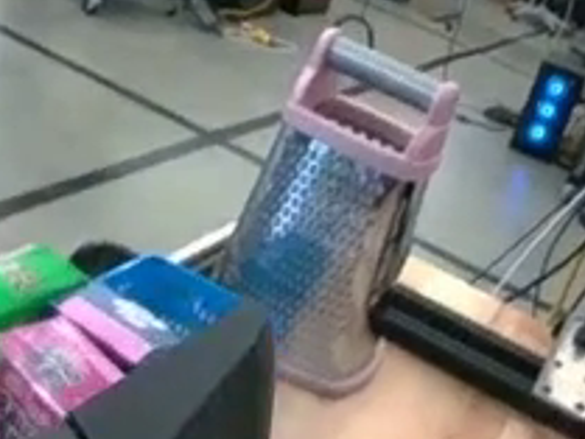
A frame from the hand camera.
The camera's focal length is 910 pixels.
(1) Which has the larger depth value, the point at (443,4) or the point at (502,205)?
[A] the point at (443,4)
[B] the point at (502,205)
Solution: A
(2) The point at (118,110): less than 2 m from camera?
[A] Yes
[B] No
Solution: B
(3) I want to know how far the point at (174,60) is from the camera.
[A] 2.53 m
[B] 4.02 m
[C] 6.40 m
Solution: B
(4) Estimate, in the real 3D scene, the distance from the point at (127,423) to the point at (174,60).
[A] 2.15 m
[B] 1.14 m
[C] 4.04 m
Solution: C
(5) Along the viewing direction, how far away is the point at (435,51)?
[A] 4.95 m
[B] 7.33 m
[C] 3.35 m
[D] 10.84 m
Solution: A
